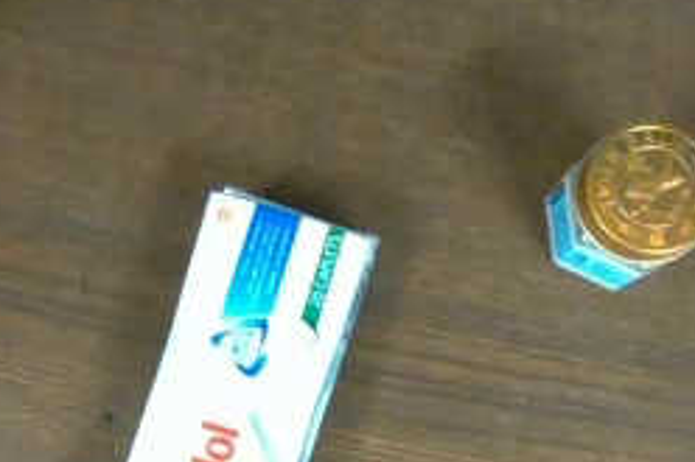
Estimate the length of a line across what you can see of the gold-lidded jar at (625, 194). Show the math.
Physical size ~ 3.8 cm
Endpoints: (600, 144), (660, 264)
Apparent size = sqrt((660 - 600)**2 + (264 - 144)**2) = 134 px
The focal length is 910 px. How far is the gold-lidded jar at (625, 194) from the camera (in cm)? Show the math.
Distance = focal length * physical size / apparent size = 910 * 3.8 / 134 = 25.8 cm
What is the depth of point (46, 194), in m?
0.300
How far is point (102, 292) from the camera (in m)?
0.297
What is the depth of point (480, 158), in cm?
30.7
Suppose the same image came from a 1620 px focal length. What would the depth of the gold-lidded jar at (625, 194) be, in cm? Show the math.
Distance = focal length * physical size / apparent size = 1620 * 3.8 / 134 = 45.9 cm
